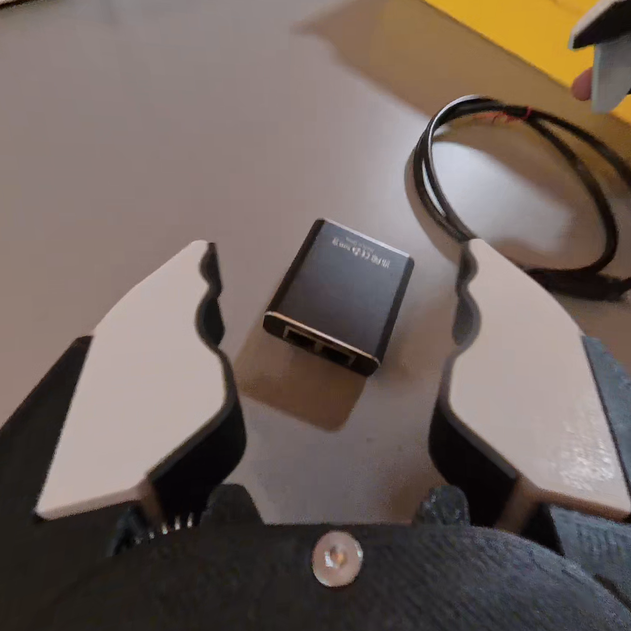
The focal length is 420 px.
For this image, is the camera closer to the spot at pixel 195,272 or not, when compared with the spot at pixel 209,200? yes
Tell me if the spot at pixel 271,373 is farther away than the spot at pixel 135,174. no
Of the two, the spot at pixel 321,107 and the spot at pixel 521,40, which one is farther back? The spot at pixel 521,40 is deeper.
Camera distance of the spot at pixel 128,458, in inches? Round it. Estimated at 3 inches.
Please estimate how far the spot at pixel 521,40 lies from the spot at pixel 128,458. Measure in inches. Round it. Roughly 16 inches in a straight line.
